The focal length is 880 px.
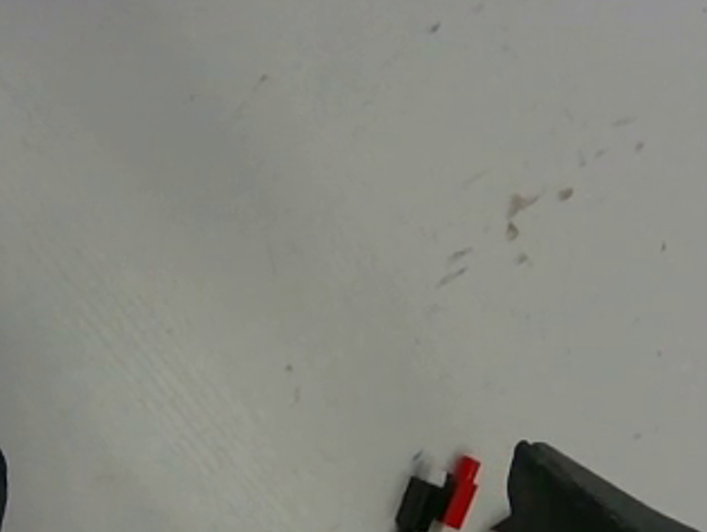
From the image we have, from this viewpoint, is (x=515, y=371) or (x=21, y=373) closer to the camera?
(x=21, y=373)

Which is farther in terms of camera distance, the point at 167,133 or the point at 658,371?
the point at 658,371

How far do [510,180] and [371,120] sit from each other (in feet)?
0.26

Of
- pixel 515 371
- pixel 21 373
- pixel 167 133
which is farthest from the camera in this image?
pixel 515 371

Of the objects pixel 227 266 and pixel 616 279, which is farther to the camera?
pixel 616 279

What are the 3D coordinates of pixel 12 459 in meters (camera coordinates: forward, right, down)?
(0.328, -0.132, 0.075)

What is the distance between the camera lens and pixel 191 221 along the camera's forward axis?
36.2 cm

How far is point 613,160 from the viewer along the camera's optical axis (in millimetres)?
461

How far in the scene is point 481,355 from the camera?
0.42 m

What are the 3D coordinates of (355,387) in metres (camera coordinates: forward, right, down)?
(0.394, 0.001, 0.055)

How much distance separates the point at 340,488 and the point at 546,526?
0.27 m

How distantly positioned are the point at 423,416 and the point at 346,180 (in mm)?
115

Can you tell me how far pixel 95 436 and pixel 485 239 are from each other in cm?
20.3

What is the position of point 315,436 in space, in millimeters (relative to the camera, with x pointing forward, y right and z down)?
(385, -17, 76)

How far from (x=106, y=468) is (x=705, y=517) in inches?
13.15

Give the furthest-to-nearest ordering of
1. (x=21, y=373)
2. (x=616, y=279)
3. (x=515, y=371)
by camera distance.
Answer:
(x=616, y=279) → (x=515, y=371) → (x=21, y=373)

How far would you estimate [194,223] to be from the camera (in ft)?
1.19

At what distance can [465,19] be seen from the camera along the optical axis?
42.3cm

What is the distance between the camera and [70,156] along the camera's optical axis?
341mm

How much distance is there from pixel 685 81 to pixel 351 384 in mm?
253

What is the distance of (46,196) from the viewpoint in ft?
1.10

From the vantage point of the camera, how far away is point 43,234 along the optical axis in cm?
33.6

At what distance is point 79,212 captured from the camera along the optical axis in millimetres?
342
